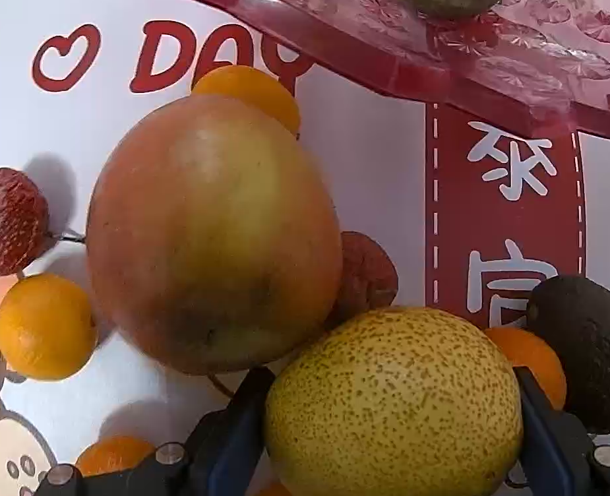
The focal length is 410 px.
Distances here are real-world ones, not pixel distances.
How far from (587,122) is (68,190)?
16.7 centimetres

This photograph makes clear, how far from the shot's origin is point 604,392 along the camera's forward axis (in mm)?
114

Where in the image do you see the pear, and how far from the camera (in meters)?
[393, 410], 0.077 meters

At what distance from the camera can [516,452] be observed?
0.078 metres

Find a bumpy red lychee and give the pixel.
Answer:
(8, 219)

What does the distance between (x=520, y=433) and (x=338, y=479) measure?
4.5cm

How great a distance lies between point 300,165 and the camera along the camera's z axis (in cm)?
8.3

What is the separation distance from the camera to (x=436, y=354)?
0.083m

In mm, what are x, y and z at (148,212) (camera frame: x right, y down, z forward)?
(-29, -7, 72)

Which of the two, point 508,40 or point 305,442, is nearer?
point 305,442

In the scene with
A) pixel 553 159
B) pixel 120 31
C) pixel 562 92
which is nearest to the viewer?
pixel 562 92

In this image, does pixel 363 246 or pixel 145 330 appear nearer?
pixel 145 330

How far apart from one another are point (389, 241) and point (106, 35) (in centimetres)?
14.0

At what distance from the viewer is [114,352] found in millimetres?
126

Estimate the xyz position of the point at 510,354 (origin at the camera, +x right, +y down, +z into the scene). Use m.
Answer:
(0.070, 0.037, 0.123)

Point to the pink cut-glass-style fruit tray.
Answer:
(386, 67)

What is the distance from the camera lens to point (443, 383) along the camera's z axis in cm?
7.8

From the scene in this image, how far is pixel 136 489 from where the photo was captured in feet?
0.217

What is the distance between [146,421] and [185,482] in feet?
0.209

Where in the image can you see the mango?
(215, 233)

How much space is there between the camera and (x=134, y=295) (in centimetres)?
7.6
